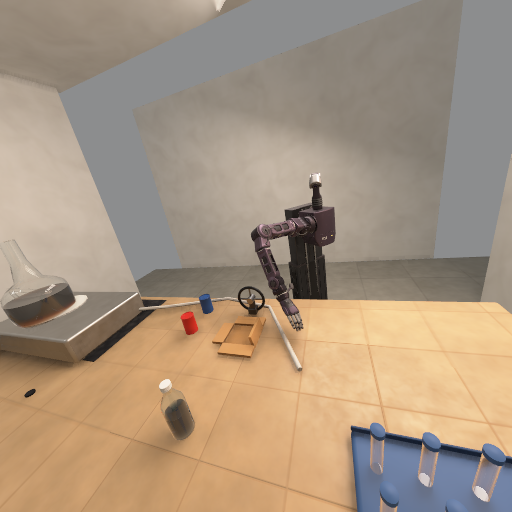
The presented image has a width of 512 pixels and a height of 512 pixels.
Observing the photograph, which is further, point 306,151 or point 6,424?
point 306,151

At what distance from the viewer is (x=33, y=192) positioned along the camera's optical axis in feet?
7.764

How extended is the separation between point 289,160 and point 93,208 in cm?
286.5

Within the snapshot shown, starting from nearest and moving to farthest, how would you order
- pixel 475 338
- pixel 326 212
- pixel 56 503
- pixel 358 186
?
pixel 56 503, pixel 475 338, pixel 326 212, pixel 358 186

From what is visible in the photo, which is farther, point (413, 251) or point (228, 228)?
point (228, 228)

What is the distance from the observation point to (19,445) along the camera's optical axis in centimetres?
73.6

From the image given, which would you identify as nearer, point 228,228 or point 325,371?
point 325,371

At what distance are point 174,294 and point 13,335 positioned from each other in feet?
7.877

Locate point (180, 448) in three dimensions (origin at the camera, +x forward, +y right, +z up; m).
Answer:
(0.642, -0.225, -0.574)

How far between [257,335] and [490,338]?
2.943ft

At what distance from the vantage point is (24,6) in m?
1.546

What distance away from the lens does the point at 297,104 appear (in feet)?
9.714

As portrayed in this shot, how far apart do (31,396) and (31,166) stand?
2607 millimetres

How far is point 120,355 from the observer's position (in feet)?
3.541

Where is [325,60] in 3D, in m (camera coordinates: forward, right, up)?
(2.702, 0.872, 2.452)

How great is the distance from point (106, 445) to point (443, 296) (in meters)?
3.035

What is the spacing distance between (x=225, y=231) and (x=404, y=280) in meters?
2.893

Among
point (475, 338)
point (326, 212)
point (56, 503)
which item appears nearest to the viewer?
point (56, 503)

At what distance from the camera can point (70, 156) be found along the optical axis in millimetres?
2725

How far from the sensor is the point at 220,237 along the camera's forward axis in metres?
4.119

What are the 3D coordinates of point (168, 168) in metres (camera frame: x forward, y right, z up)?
(3.896, -1.583, 1.583)

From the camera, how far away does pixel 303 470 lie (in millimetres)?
547

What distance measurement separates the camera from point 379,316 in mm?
1019
